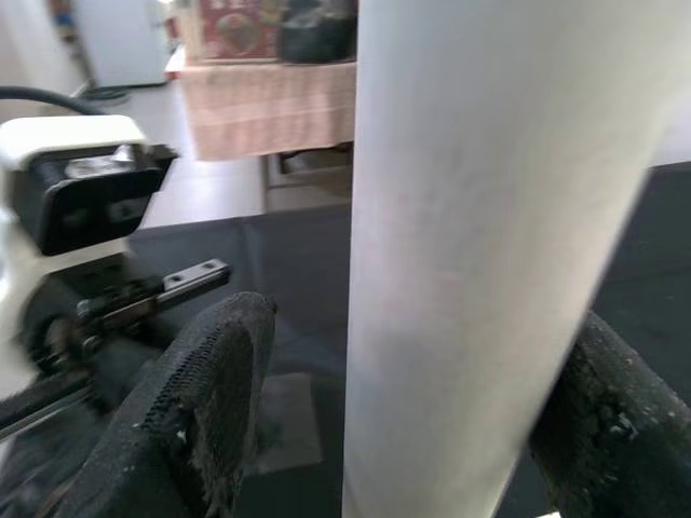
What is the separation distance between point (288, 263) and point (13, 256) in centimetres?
25.5

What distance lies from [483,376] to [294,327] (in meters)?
0.296

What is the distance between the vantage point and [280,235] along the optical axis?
45.5 centimetres

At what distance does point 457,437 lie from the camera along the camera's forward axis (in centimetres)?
7.1

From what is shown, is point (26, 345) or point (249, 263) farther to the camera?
point (249, 263)

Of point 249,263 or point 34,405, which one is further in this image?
point 249,263

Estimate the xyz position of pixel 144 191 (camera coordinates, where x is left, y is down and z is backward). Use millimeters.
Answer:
(89, -28, -189)

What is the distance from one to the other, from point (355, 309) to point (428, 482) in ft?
0.112

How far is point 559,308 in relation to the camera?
6.2 cm

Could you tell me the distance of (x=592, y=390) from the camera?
0.063m

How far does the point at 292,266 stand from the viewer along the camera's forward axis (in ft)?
1.362

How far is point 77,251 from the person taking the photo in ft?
0.619

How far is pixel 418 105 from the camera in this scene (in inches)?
2.19

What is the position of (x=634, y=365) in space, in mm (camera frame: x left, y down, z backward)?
(-42, 16, -64)

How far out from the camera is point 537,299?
0.197 ft

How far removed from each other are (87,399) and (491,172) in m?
0.209

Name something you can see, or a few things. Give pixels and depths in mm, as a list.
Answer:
- white leg (486,247): 58 mm

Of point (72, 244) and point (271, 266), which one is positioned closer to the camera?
point (72, 244)
